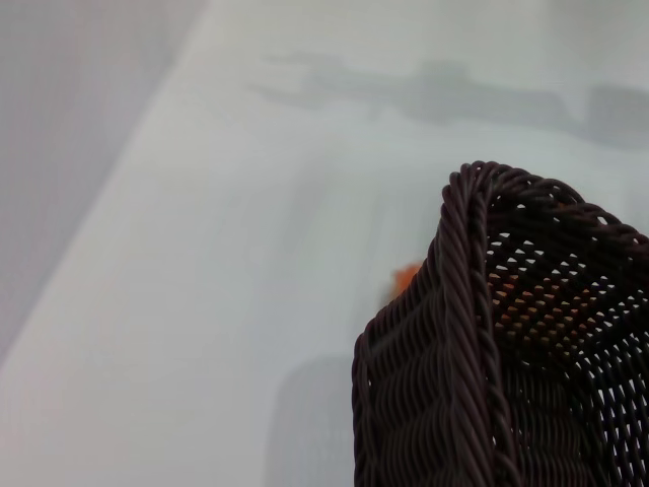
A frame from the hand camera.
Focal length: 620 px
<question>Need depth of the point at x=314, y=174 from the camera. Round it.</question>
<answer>55 centimetres</answer>
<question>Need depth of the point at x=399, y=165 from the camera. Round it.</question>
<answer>56 centimetres</answer>
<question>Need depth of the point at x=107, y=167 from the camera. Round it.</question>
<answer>55 centimetres</answer>
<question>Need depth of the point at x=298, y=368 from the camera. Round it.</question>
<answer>44 centimetres</answer>
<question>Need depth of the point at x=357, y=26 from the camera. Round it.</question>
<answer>69 centimetres</answer>
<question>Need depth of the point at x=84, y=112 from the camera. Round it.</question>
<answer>51 centimetres</answer>
